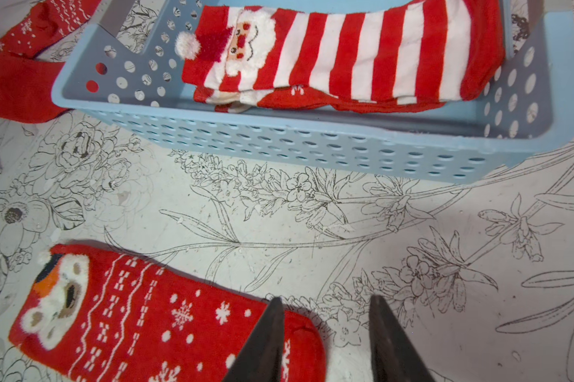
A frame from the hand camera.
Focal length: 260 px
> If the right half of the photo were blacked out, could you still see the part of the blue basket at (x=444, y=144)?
no
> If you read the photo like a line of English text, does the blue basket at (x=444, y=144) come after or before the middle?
after
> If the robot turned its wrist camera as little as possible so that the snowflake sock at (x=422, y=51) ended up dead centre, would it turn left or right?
right
